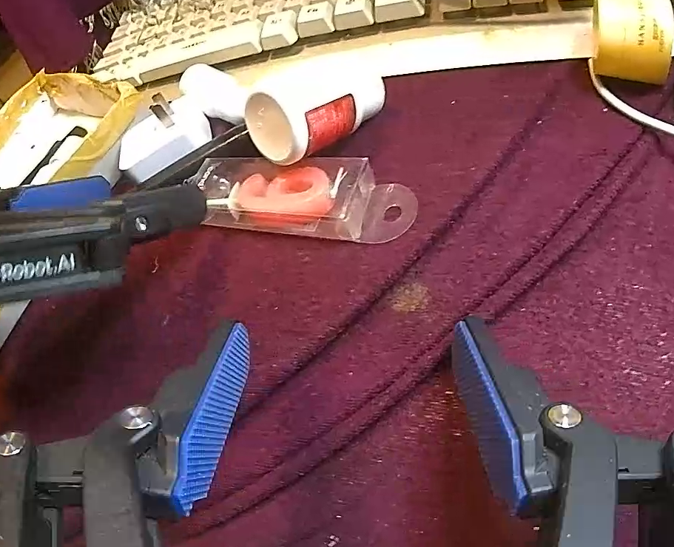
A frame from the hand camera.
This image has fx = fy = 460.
Need the closer of the spot at x=366, y=301 and the spot at x=173, y=411 to the camera.
Answer:
spot at x=173, y=411
Nearer to camera: the spot at x=527, y=499, or the spot at x=621, y=260?
Answer:
spot at x=527, y=499
Need to know the nearer one: the spot at x=419, y=447 or the spot at x=584, y=106.
Answer:
spot at x=419, y=447
Need depth of the spot at x=580, y=350 from the camera. Use millimetres. Just the number.
Answer:
119
